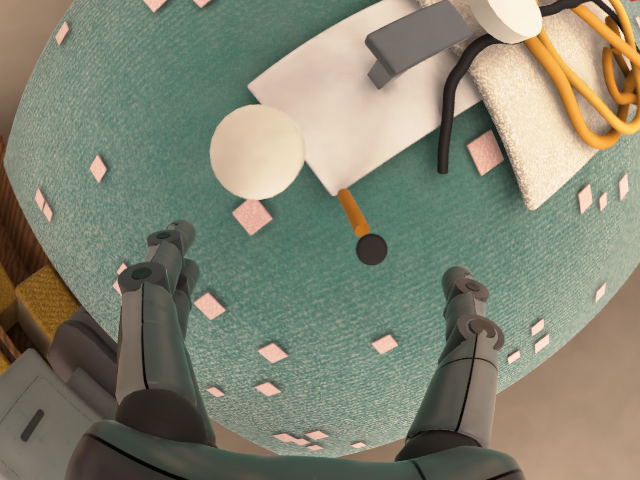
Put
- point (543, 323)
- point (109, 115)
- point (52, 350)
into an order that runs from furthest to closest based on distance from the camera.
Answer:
point (52, 350) → point (543, 323) → point (109, 115)

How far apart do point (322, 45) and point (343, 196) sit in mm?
125

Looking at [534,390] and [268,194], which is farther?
[534,390]

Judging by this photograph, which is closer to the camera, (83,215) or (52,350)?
(83,215)

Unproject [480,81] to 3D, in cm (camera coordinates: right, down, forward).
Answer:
(13.1, -12.9, 15.2)

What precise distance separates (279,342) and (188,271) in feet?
0.691

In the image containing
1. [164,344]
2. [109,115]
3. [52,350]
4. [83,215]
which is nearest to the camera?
[164,344]

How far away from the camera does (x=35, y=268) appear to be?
0.659 m

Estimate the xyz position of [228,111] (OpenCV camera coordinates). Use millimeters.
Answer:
(-82, -115, 199)

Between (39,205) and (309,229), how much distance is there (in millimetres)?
439

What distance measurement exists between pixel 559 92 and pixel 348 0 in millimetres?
210

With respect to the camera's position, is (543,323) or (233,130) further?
(543,323)

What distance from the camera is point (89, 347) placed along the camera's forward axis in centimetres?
31.7

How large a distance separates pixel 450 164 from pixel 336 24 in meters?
0.160

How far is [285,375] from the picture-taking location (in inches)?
12.76

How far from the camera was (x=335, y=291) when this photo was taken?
0.872ft

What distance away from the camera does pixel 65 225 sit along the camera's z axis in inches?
9.64

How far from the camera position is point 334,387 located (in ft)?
1.092

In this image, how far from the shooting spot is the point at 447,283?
0.386 feet

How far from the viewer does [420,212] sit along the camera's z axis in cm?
23.1

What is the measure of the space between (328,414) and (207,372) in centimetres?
21.3

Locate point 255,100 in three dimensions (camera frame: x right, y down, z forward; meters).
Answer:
(-0.056, -0.121, 0.195)

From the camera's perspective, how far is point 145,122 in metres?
0.199
